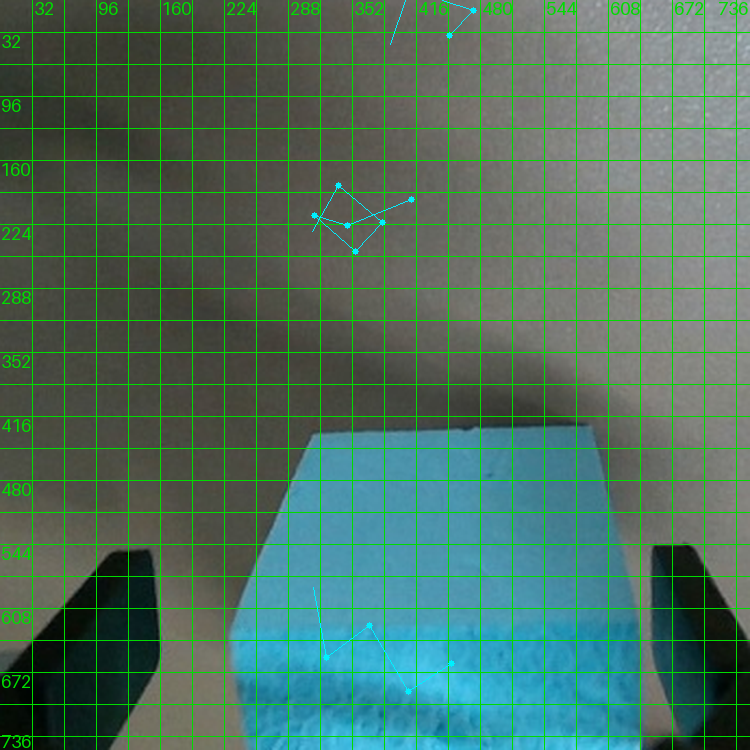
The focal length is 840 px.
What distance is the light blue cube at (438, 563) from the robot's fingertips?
Approximately 37mm.

